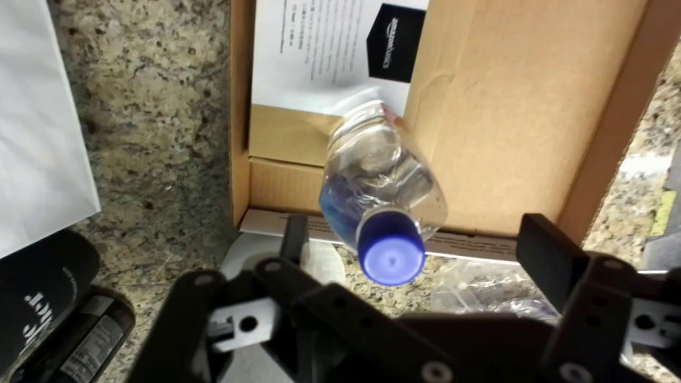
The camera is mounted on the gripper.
- If you ran np.fliplr on the photo, which side would the shallow cardboard tray at (614, 132) appear on, left or right?
= left
- Would the blue cap at (391, 260) take up more of the picture if it were relocated to the white-topped packet at (324, 58)'s position?
= no
